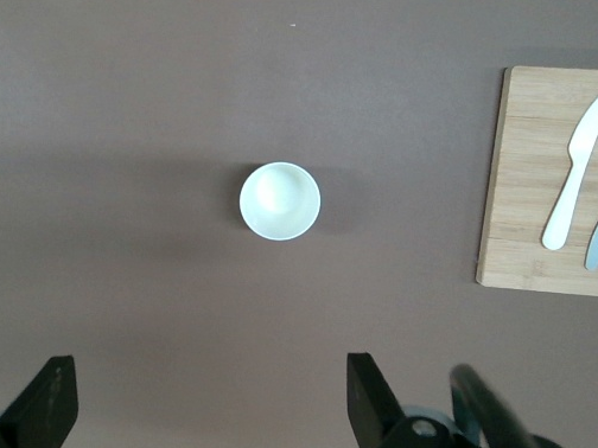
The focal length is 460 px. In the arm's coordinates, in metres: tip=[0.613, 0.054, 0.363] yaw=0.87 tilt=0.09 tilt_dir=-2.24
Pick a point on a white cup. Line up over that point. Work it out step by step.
White cup: at (279, 200)
Spot straight below the gripper: (256, 215)
Gap right in the picture ≈ 0.023 m
Gap up in the picture ≈ 0.009 m
Picture right, in the arm's axes = (cos(yaw), sin(yaw)) = (cos(0.87), sin(0.87)) = (0.645, 0.764)
Picture up, in the arm's axes = (-sin(yaw), cos(yaw)) = (-0.764, 0.645)
Move = gap right × picture right + gap up × picture up = 0.023 × (0.645, 0.764) + 0.009 × (-0.764, 0.645) = (0.008, 0.023) m
Goal = tip + move = (0.613, 0.054) + (0.008, 0.023) = (0.621, 0.077) m
Distance to move = √(0.008² + 0.023²) = 0.024 m
Lined up already (within 0.02 m)? 0.024 ≥ 0.02, so no
